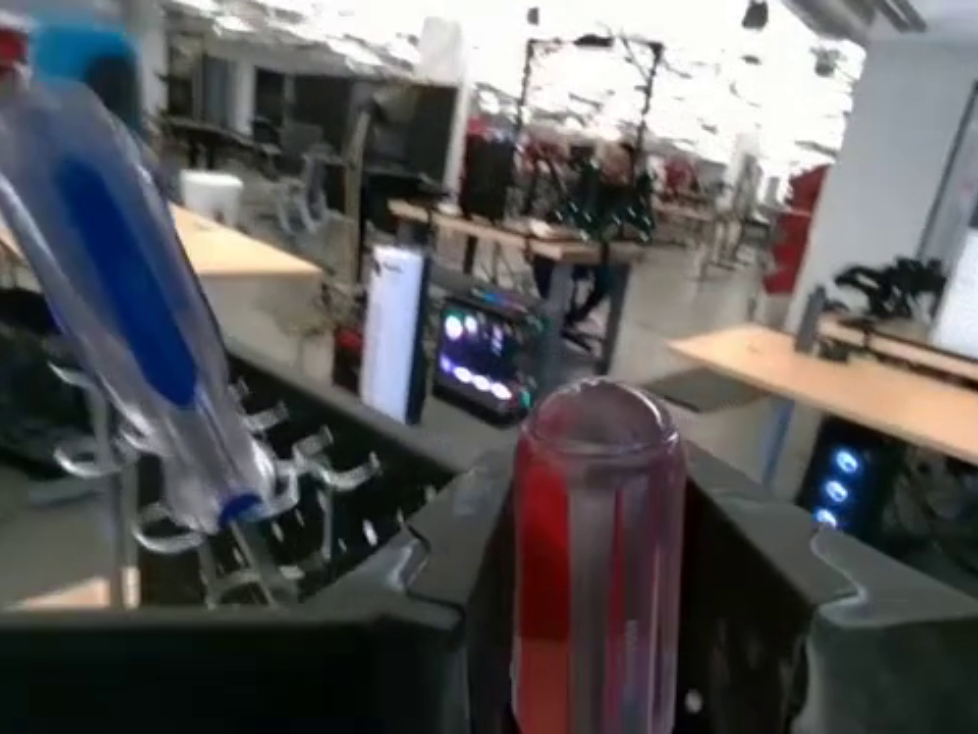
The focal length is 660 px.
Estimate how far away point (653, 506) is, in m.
0.08
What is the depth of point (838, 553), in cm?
6.7
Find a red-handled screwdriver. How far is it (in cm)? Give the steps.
Position in the image: (595, 508)
Opposite edges: (514, 555), (681, 555)
Apparent size = 681 - 514 = 167 px
Physical size ≈ 2.2 cm
Depth = focal length · physical size / apparent size = 660 · 2.2 / 167 = 8.7 cm
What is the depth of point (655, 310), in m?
4.93
